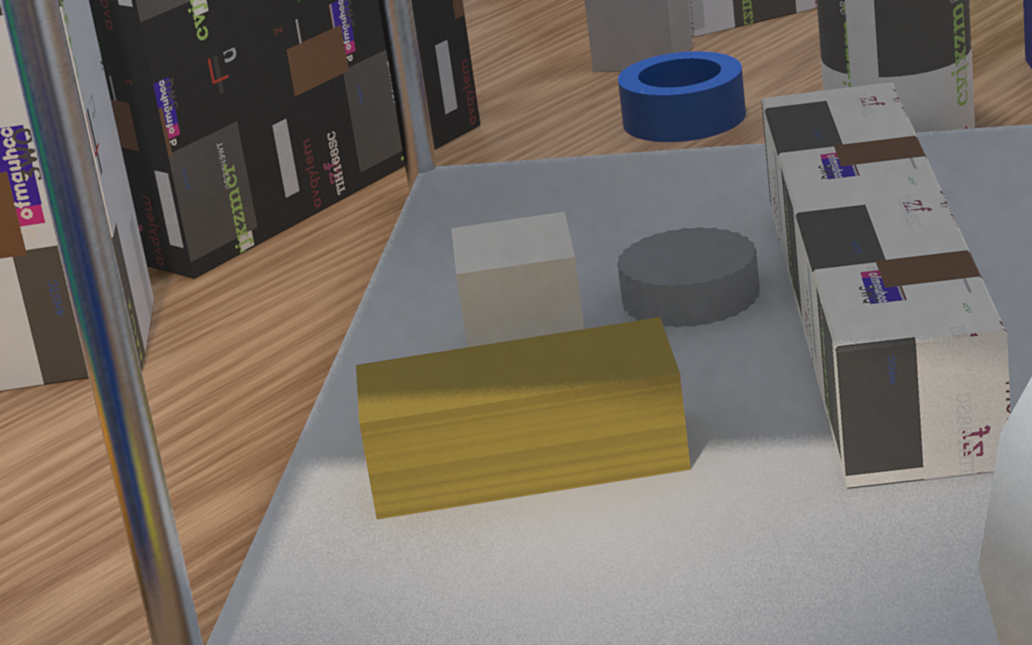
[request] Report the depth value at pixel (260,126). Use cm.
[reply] 80.1 cm
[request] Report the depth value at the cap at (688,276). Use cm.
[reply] 66.8 cm
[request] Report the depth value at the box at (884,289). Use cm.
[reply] 58.2 cm
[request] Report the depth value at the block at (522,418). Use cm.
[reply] 58.1 cm
